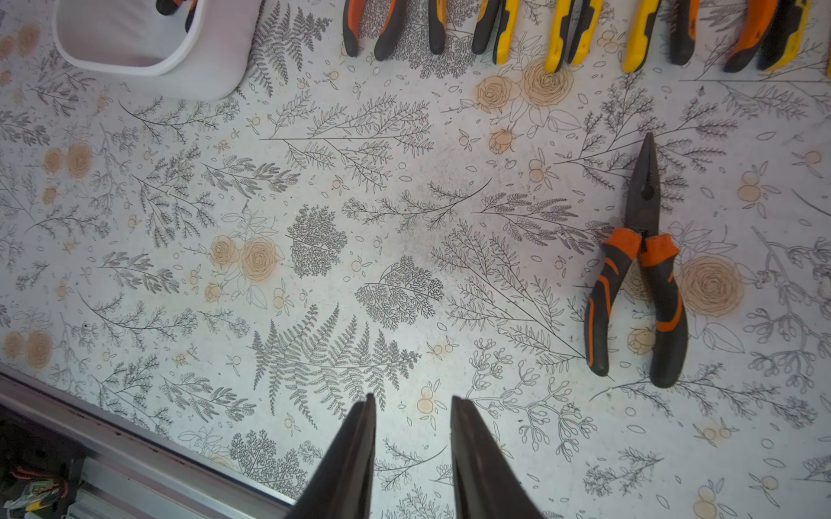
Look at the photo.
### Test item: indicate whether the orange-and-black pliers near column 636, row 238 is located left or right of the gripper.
Right

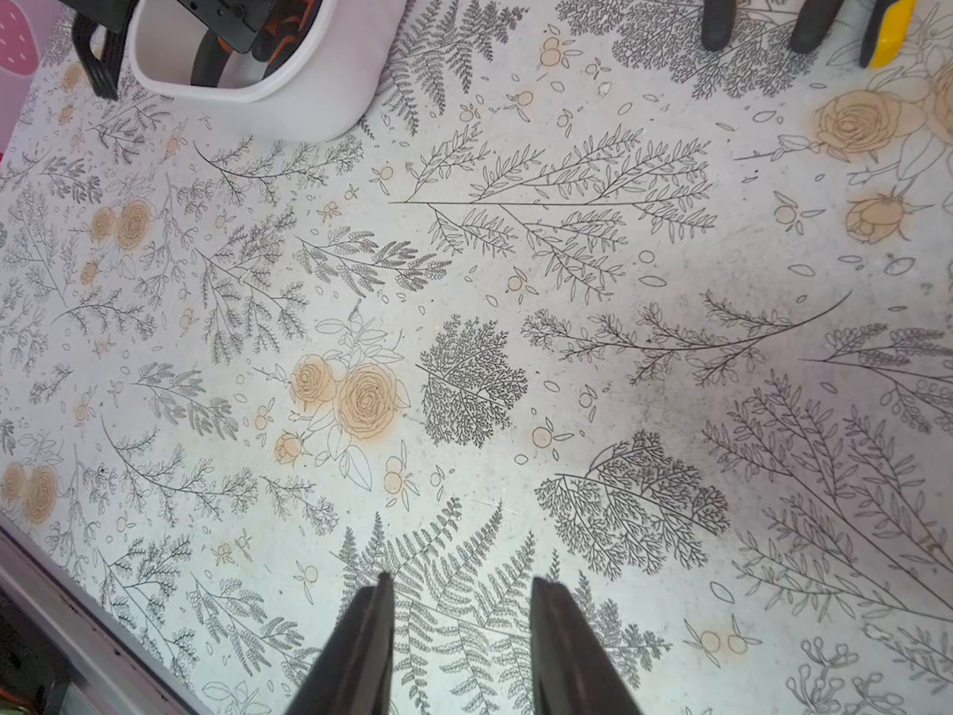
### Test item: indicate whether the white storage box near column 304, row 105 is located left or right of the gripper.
Left

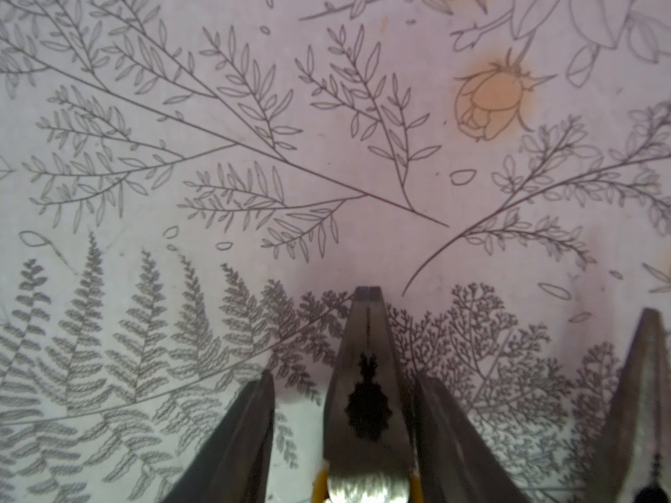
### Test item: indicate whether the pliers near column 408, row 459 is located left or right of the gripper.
Right

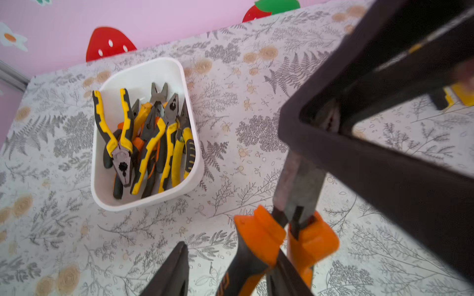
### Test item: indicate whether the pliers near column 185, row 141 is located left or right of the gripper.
Left

